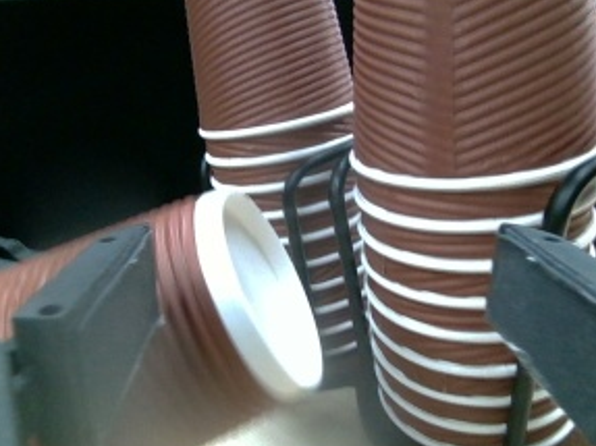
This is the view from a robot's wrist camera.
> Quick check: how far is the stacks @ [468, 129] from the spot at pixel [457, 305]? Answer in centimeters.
About 5.9 centimetres
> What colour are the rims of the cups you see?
The rims of the cups are white.
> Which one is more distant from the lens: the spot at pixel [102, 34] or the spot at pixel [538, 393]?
The spot at pixel [102, 34]
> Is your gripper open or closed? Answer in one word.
Open
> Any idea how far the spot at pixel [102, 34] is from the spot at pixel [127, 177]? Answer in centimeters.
About 36.4 centimetres
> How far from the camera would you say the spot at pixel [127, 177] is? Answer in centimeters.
About 118.8 centimetres
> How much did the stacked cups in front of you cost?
I can't tell what the cups cost from this photo.
